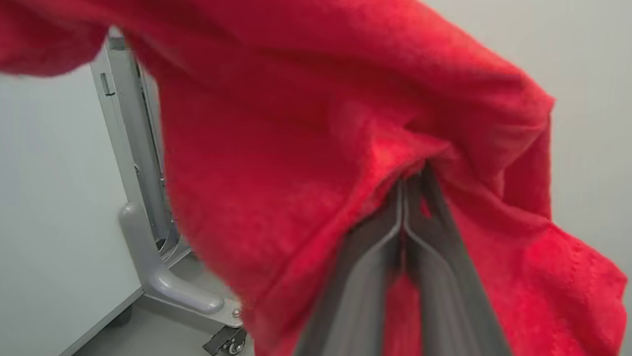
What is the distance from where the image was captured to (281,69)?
95mm

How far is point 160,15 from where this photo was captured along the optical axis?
0.087 metres

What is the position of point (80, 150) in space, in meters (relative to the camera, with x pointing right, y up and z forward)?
(-0.332, 0.041, 0.632)

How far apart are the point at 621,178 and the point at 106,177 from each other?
0.743 meters

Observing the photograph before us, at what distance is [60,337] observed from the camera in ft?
2.234

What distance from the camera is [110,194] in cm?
69.4

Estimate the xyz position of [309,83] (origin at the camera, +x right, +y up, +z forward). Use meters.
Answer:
(-0.001, 0.023, 0.097)

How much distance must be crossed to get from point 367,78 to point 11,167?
0.603 meters

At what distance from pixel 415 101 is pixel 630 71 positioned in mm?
474

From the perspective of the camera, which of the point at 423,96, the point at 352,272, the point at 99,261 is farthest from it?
the point at 99,261

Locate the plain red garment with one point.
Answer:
(272, 85)

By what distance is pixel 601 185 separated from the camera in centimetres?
48.2

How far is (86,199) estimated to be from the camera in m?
0.660

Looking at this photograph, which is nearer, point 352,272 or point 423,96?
point 352,272

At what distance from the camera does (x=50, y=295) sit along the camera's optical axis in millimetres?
651

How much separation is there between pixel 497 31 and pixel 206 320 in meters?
0.721

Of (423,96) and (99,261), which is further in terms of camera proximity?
(99,261)

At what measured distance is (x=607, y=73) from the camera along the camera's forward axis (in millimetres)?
419
